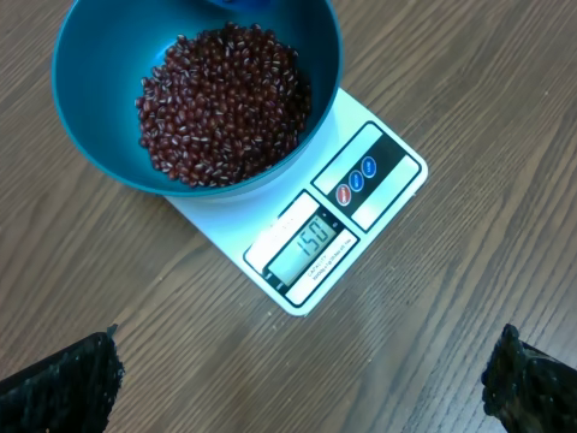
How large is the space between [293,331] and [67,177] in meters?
0.221

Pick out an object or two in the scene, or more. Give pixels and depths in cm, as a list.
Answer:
- scale [375, 191]: 28.7 cm

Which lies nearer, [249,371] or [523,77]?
[249,371]

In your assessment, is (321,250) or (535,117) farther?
(535,117)

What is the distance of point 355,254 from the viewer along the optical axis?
11.04 inches

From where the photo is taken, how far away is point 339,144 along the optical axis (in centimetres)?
29.2

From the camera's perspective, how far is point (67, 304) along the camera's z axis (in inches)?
11.98

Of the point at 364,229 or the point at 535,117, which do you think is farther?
the point at 535,117

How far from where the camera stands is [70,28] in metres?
0.236

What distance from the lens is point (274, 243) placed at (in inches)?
11.12

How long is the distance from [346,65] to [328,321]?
0.211 m

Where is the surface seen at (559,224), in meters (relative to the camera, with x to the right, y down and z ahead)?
(0.209, 0.006, 0.286)

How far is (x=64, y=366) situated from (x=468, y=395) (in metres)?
0.273

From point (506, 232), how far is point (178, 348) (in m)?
0.261

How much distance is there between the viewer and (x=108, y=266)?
0.308m

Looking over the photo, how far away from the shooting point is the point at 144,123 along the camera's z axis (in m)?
0.279

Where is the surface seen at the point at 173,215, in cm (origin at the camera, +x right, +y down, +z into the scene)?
(-9.0, 0.0, 31.3)

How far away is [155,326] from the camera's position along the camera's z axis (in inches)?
11.62
